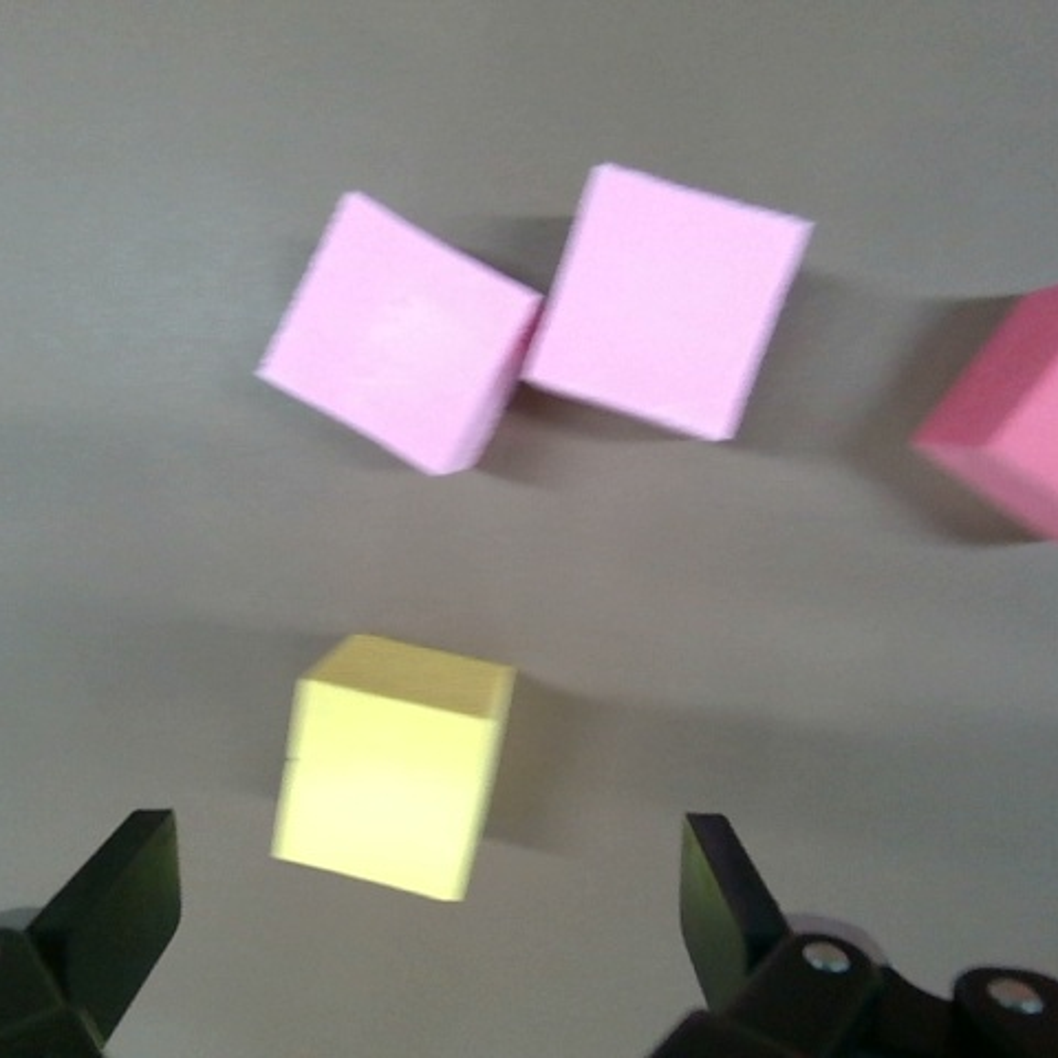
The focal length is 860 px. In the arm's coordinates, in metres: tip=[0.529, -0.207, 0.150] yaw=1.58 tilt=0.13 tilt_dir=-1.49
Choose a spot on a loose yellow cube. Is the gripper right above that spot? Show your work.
Loose yellow cube: at (391, 765)
Where the gripper would land: (502, 687)
Gap right in the image ≈ -0.032 m
Gap up in the image ≈ -0.019 m
Image right, in the arm's axes = (cos(yaw), sin(yaw)) = (cos(1.58), sin(1.58)) = (-0.009, 1.000)
Image up, in the arm's axes = (-sin(yaw), cos(yaw)) = (-1.000, -0.009)
Move = gap right * image right + gap up * image up = -0.032 * (-0.009, 1.000) + (-0.019) * (-1.000, -0.009) = (0.019, -0.032) m
New position = tip + move = (0.529, -0.207) + (0.019, -0.032) = (0.548, -0.239) m
Length of the move = sqrt(0.019^2 + (-0.032)^2) = 0.037 m
Lined up (within 0.02 m)? 0.037 >= 0.02, so no
